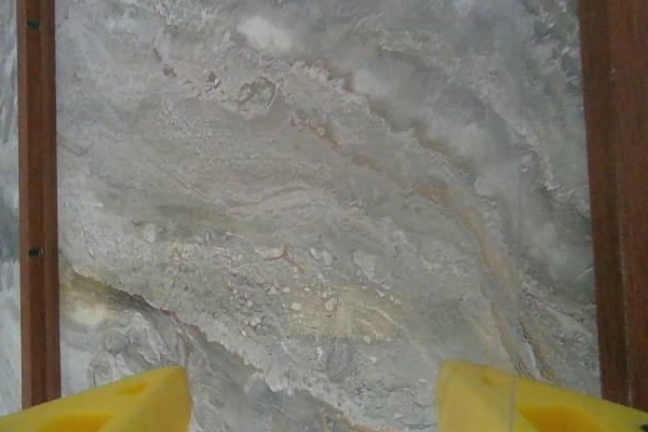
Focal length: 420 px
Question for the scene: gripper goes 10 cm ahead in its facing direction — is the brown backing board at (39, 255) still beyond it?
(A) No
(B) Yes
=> B
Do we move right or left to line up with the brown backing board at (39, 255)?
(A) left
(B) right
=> A
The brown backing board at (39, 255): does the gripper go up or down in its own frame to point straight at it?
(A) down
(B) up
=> A
